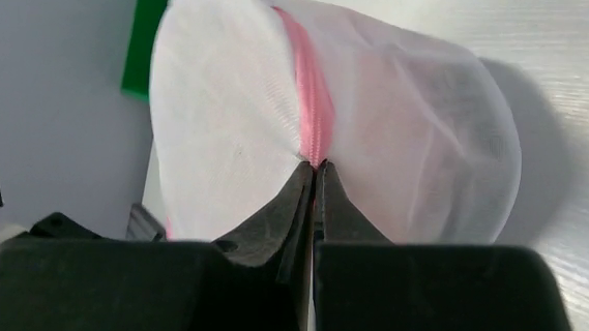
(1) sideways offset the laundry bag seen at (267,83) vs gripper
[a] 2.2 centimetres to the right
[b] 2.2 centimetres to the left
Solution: [b]
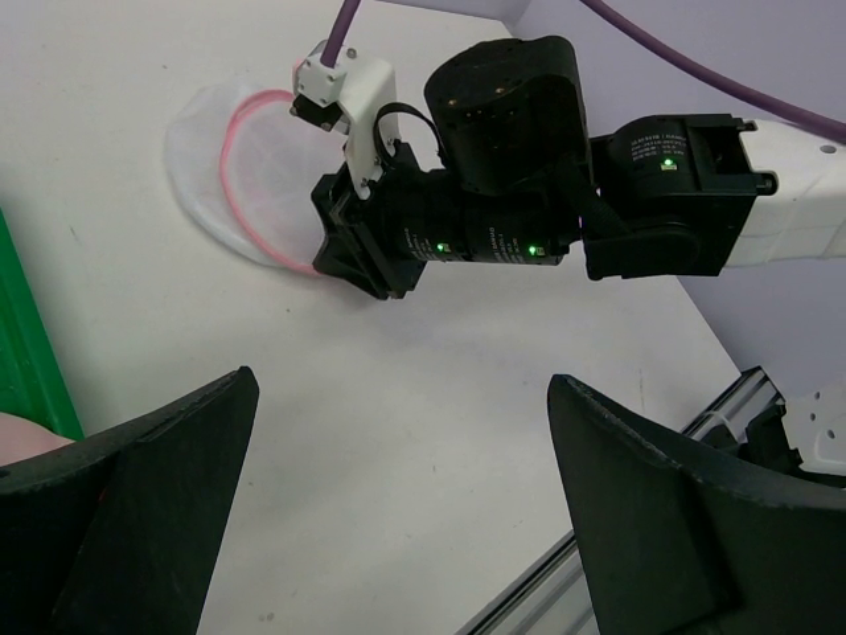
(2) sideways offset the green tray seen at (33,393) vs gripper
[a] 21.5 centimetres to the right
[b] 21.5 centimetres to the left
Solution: [b]
